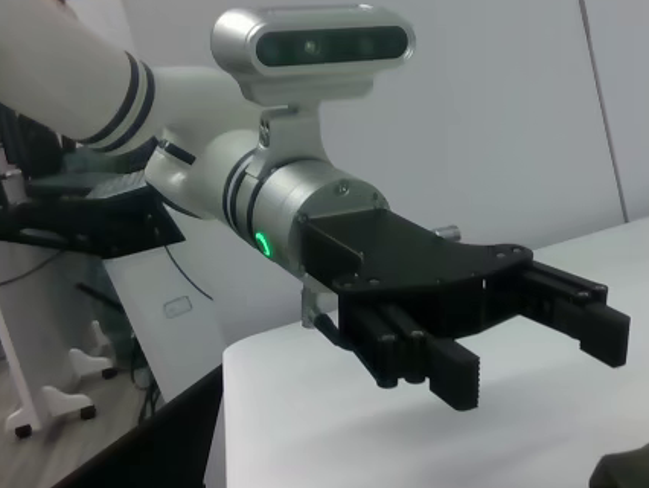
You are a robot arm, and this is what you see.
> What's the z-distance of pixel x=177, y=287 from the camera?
166.2 centimeters
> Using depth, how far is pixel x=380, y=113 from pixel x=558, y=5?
19.1 centimeters
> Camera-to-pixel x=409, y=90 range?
81.3 centimeters
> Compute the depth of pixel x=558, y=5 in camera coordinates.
81.8 centimeters
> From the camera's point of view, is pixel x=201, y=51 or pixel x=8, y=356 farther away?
Pixel x=8, y=356
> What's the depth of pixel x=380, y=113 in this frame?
81.3 centimeters
